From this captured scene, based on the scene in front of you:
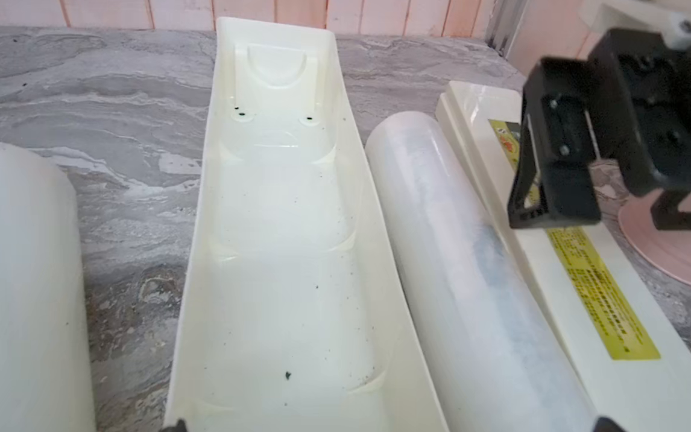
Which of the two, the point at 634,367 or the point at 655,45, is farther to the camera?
the point at 634,367

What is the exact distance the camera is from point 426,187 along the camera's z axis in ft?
0.76

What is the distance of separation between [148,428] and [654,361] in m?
0.24

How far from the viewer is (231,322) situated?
217 mm

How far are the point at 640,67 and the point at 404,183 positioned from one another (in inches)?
5.13

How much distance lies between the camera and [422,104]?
0.40m

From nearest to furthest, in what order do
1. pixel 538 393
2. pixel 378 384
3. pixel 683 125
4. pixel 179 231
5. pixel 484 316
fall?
pixel 683 125 → pixel 538 393 → pixel 484 316 → pixel 378 384 → pixel 179 231

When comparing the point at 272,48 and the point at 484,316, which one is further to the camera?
the point at 272,48

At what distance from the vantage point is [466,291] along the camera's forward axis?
0.18m

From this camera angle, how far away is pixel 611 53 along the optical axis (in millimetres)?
137

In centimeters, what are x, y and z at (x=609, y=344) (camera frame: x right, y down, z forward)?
(13.5, 6.2, 19.5)

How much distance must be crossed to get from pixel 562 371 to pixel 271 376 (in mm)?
131

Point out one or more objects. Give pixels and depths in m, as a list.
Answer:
- counter [100, 102]: 0.332 m
- open dispenser trough [282, 246]: 0.253 m
- labelled lid [602, 302]: 0.212 m
- slim plastic wrap roll [476, 276]: 0.190 m

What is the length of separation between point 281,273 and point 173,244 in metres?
0.06

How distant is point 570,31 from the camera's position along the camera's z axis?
506 millimetres

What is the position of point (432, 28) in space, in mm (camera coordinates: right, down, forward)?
(127, -254, 574)

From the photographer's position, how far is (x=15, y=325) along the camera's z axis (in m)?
0.15

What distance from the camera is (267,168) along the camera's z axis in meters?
0.30
